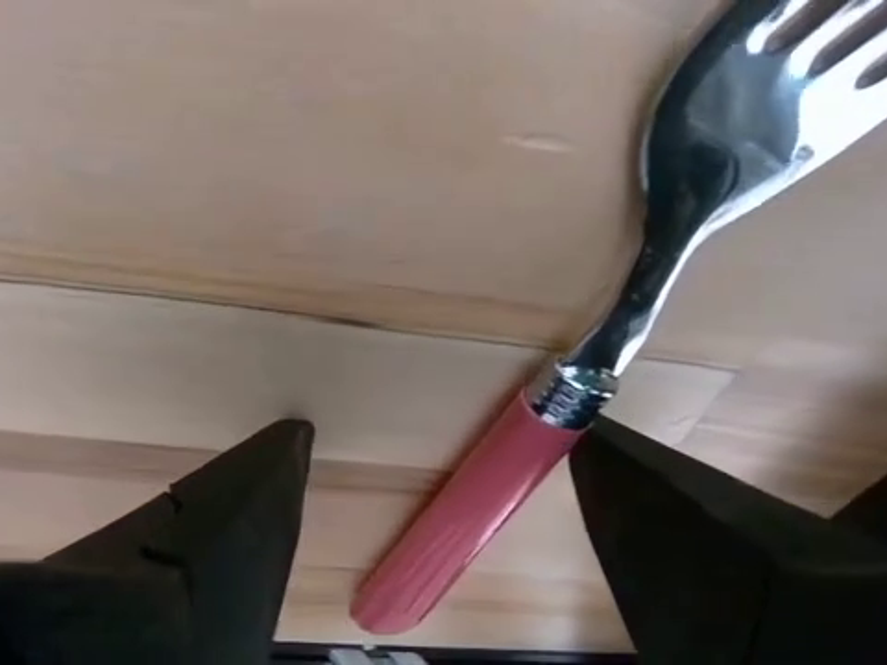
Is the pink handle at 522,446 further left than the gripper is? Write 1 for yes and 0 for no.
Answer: 0
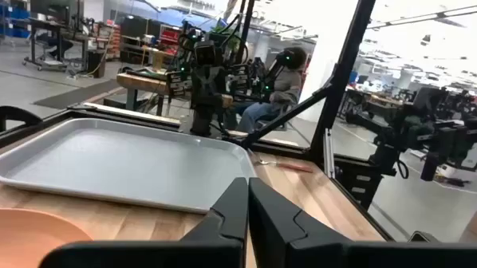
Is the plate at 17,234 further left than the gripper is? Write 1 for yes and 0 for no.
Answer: 1
